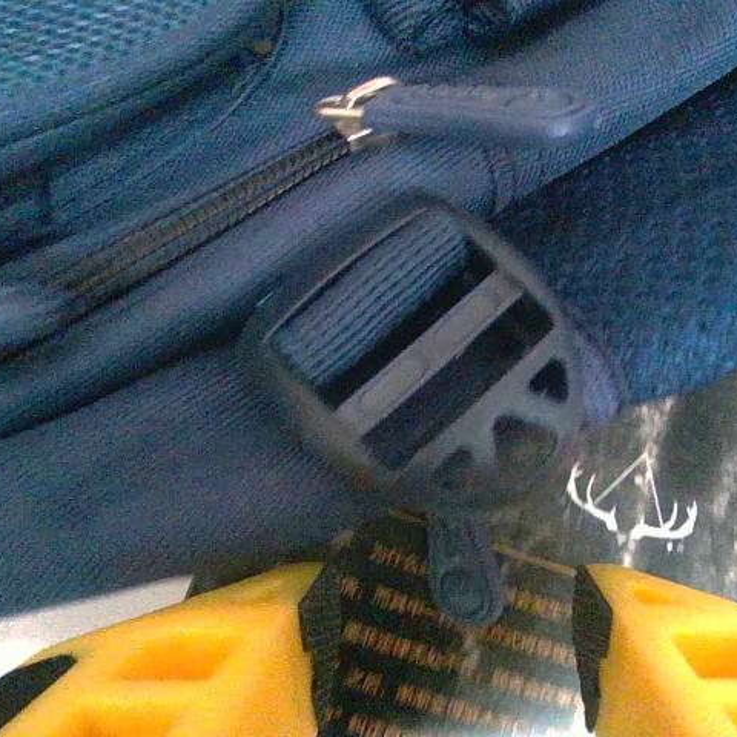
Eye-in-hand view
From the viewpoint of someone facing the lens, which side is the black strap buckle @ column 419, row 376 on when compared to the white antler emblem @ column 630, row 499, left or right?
Right.
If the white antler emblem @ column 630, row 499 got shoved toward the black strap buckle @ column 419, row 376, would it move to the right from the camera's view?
No.
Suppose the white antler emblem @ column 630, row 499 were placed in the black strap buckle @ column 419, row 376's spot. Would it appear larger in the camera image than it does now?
Yes.
